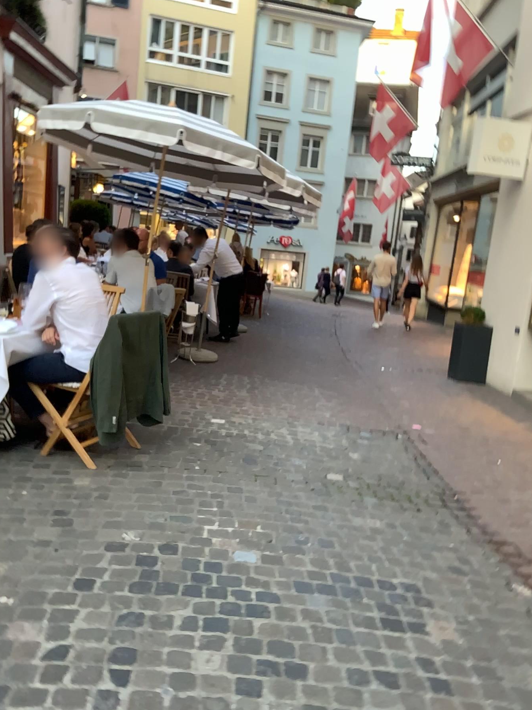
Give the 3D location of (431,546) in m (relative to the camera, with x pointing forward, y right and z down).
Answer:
(3.20, 0.82, 0.95)

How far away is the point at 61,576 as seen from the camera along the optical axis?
2.47 m

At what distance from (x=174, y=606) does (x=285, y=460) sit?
73.4 inches

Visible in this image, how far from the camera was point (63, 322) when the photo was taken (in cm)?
372

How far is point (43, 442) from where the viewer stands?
3.79m

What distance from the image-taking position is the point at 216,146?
173 inches

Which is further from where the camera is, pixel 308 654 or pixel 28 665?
pixel 308 654

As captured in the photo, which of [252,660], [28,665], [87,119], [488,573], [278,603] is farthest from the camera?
[87,119]

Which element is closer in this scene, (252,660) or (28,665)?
(28,665)

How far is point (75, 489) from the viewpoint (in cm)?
327

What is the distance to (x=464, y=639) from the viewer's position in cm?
244

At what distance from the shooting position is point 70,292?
12.2ft

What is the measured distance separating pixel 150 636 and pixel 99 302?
2.19m

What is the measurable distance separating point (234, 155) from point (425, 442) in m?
2.60

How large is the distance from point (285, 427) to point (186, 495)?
5.34 ft

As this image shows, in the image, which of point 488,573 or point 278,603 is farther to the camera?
point 488,573

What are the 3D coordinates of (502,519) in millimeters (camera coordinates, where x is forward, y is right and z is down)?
(3665, 1353, 941)

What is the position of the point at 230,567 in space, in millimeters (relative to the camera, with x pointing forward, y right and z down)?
(2687, -145, 886)

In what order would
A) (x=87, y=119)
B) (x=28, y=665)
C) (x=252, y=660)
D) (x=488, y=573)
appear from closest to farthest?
(x=28, y=665)
(x=252, y=660)
(x=488, y=573)
(x=87, y=119)

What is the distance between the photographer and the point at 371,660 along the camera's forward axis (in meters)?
2.21

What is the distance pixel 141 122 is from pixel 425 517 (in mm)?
3062

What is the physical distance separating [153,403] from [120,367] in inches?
17.5

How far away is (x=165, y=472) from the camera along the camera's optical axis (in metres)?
3.64
